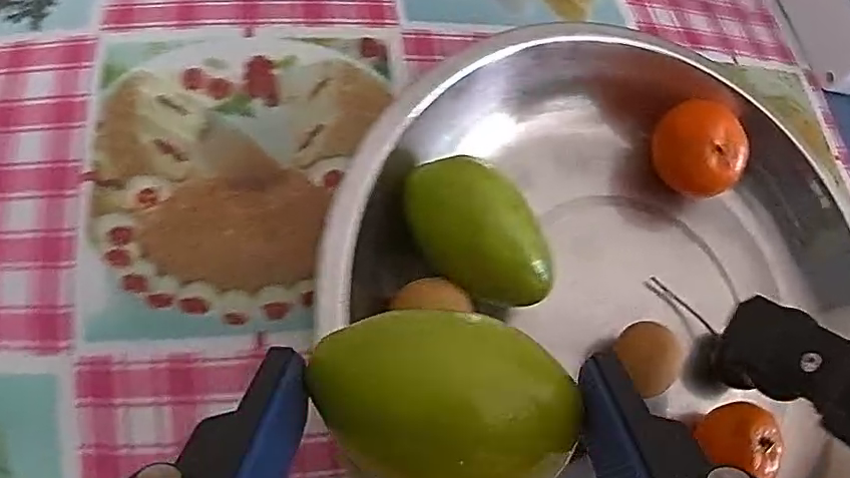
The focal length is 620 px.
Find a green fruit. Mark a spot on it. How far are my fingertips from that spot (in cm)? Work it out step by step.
Where the fingertips would meet: at (434, 359), depth ≈ 13.1 cm
Green fruit: at (455, 409), depth ≈ 9.8 cm
Forward = object depth - fingertip depth = 9.8 - 13.1 = -3.3 cm
Right of the fingertips ≈ 0.3 cm
Down from the fingertips ≈ 0.0 cm
Distance = sqrt(forward^2 + right^2 + down^2) = sqrt((-3.3)^2 + 0.3^2 + 0.0^2) = 3.3 cm
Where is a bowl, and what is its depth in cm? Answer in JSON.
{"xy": [561, 110], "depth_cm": 24.2}
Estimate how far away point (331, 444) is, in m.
0.175
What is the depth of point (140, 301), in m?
0.177
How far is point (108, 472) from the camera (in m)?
0.152
